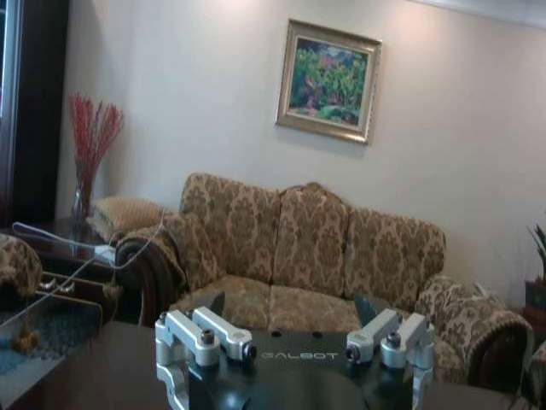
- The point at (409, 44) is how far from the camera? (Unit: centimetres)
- 228.1 centimetres.
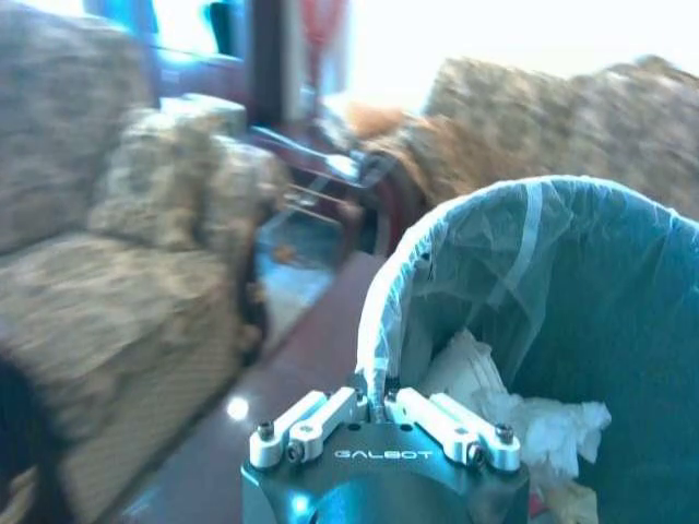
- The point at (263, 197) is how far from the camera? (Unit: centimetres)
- 125.6 centimetres.
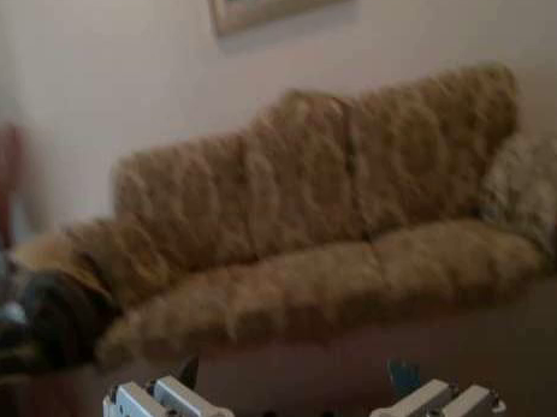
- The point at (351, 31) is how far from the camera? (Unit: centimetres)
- 212.9 centimetres.
